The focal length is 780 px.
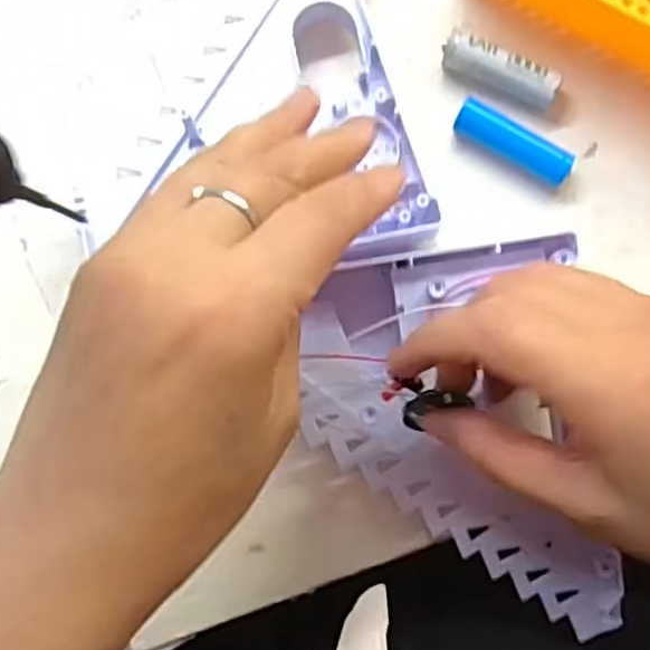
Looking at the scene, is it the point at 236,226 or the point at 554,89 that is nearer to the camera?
the point at 236,226

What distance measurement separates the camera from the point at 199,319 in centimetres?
18.3

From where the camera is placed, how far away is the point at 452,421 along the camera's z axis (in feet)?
0.87

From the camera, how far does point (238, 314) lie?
0.18 m

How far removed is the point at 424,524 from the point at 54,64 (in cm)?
23.8

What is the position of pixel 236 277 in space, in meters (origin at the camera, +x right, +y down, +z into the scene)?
(-0.021, -0.011, 0.186)

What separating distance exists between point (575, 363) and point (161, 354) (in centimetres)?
11.3

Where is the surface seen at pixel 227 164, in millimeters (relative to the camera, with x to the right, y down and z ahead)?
(-27, -44, 224)

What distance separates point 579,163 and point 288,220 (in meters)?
0.17

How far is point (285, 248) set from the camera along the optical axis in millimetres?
195

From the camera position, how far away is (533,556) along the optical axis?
304 millimetres

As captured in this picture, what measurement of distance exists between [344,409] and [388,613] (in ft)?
0.26

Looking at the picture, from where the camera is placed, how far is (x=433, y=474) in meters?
0.30

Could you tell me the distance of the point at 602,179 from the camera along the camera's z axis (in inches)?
12.75

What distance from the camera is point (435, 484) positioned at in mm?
302

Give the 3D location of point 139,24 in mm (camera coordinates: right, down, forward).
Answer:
(-75, -121, 332)

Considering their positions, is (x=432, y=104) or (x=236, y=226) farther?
(x=432, y=104)

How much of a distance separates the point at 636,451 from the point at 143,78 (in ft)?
0.78

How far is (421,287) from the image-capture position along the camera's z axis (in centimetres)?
29.7

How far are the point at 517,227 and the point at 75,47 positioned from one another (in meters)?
0.20
